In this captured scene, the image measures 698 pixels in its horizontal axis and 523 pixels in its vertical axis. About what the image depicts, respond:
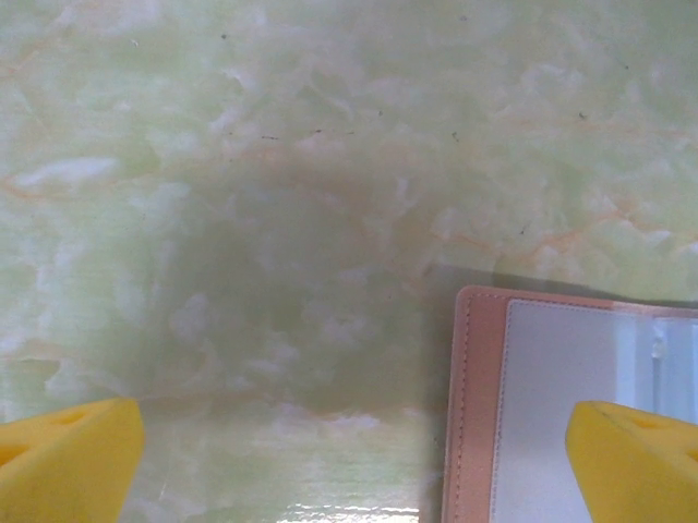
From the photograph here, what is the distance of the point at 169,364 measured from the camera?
13.7 centimetres

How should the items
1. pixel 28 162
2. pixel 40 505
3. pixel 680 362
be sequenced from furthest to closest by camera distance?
pixel 680 362
pixel 28 162
pixel 40 505

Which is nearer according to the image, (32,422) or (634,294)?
(32,422)

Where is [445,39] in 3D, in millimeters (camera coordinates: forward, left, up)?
(162, -37, 84)

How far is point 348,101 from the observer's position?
15.4 centimetres

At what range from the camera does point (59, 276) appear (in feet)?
0.444

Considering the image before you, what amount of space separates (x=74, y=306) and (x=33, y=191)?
40 millimetres

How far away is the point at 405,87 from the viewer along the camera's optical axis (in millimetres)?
158

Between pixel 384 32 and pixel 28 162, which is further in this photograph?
pixel 384 32

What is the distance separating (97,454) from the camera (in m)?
0.079

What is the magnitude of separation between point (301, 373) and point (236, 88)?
0.101 m

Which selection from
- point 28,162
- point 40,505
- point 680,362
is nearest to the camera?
point 40,505

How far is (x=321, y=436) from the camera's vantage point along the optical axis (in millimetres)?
141

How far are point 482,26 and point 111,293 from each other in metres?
0.166

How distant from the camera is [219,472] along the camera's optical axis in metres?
0.135

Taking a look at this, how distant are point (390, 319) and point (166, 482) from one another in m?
0.088

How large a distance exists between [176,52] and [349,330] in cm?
11.4

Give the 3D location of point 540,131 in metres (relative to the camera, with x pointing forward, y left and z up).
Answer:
(0.163, -0.073, 0.050)

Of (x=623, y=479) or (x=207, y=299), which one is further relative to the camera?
(x=207, y=299)

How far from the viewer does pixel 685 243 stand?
6.55 inches

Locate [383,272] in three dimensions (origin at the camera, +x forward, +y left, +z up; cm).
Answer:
(14.9, -1.2, -0.4)

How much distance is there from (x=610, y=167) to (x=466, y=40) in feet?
0.244

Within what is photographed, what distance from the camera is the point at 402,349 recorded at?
147 millimetres
